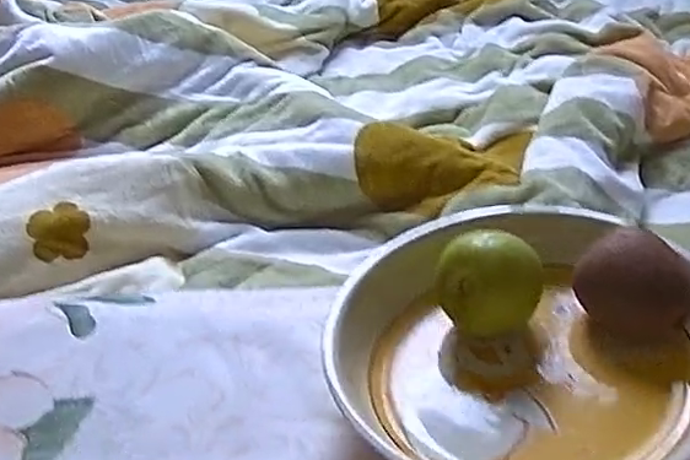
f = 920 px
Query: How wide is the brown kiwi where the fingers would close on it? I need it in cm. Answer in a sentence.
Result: To grasp the brown kiwi, the gripper must open about 5.9 centimeters.
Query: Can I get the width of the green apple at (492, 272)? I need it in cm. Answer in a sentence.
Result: The green apple at (492, 272) measures 5.2 centimeters across.
